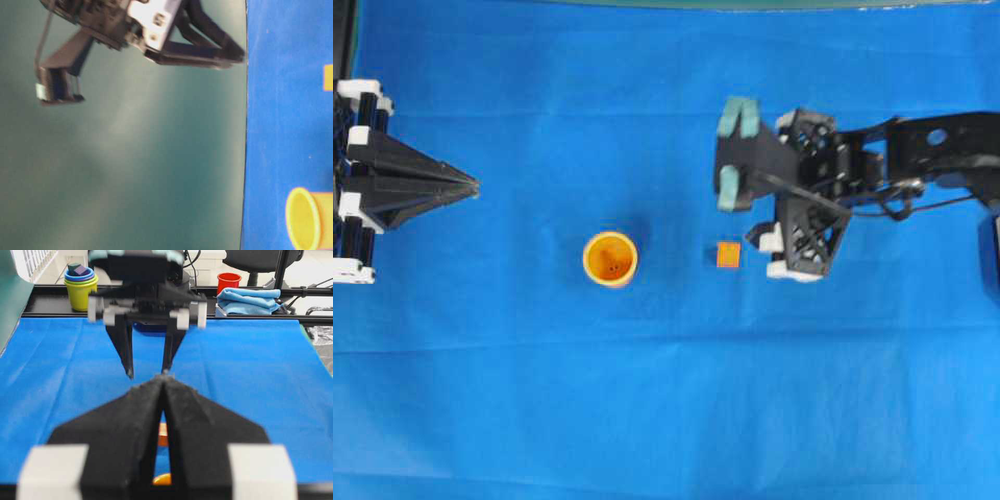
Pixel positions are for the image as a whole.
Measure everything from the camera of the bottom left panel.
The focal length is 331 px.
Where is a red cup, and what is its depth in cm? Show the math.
Location: (228, 282)
Edges: (217, 283), (239, 283)
Span in the image = 239 - 217 = 22 px
True span ~ 4.6 cm
Distance from the camera = focal length * true span / span in the image = 331 * 4.6 / 22 = 69.2 cm
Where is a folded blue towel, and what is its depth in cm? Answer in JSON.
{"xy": [248, 299], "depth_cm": 66.4}
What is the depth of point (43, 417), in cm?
43.5
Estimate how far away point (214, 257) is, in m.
1.070
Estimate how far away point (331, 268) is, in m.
2.284
